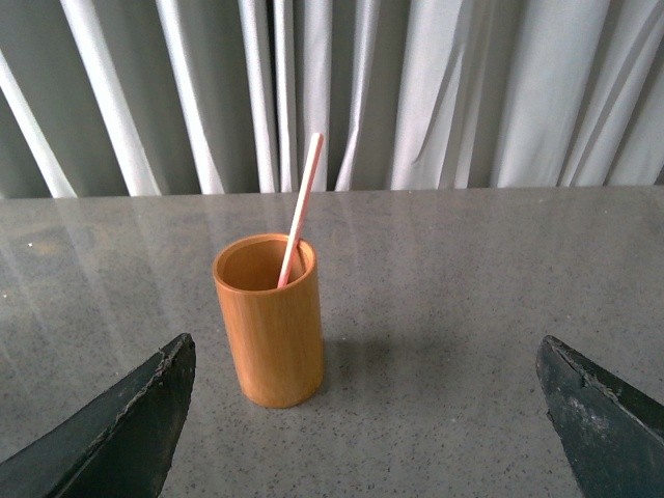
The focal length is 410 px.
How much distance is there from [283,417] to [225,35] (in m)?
0.540

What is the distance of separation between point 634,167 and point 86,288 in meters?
0.853

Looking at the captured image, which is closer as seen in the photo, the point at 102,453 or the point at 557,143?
the point at 102,453

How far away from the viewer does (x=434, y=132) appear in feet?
2.113

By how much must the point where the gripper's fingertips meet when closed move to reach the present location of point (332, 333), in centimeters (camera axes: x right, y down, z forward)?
(-0.7, 6.2, 33.3)

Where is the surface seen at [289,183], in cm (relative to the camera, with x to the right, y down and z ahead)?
(-7.2, -12.0, 70.8)

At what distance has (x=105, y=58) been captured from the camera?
0.583 metres

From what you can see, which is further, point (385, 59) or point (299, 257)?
point (385, 59)

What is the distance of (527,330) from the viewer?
0.430 m

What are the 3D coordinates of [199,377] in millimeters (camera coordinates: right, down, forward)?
(-125, 117, 389)

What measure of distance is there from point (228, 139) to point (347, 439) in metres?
0.524

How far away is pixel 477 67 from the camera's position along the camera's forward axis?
0.598m

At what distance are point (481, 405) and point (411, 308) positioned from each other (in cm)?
13.3

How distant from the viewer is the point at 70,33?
60.6 cm

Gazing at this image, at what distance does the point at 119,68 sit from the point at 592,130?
2.368 feet

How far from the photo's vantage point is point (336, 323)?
445mm

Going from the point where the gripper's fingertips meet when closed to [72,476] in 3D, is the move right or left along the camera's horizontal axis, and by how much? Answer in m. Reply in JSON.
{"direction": "left", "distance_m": 0.045}

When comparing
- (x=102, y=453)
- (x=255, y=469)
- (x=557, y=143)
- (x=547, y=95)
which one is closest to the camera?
(x=102, y=453)

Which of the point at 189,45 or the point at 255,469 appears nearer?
the point at 255,469

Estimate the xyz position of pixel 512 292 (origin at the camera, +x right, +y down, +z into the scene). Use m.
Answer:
(0.211, 0.045, 0.482)

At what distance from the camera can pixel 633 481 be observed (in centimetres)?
7.2

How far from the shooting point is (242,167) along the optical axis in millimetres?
722

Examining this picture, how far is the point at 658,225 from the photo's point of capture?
0.598 m

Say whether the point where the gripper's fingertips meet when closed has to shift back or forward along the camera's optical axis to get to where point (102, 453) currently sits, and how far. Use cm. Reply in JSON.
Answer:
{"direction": "back", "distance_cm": 3.6}

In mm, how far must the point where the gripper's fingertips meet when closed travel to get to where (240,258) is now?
260

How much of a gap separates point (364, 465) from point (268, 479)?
0.242 ft

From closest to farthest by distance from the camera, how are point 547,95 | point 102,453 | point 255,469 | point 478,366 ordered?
point 102,453 < point 255,469 < point 478,366 < point 547,95
